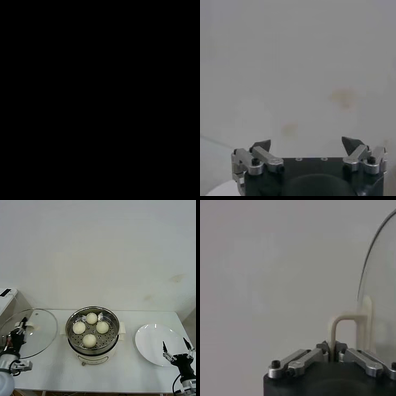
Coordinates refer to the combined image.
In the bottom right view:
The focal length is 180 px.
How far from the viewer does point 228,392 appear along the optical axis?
55.6 cm

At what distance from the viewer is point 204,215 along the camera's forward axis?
0.524m

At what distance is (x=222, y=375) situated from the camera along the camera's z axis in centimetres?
55.6

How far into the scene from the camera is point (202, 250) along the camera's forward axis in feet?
1.749

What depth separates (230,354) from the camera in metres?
0.546
